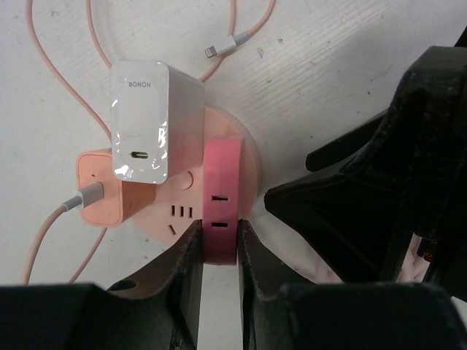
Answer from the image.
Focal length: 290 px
How far apart are the white charger block at (157, 101) and the pink socket at (222, 151) in real space, point to point?
[a] 0.036 meters [b] 0.024 meters
[a]
Guess the length of the pink socket at (222, 151).
[a] 0.119 meters [b] 0.060 meters [c] 0.030 meters [d] 0.234 meters
[b]
Estimate the pink socket at (222, 151)'s real width, not how big it looks in the image.
[a] 0.030 meters [b] 0.016 meters [c] 0.057 meters
[b]
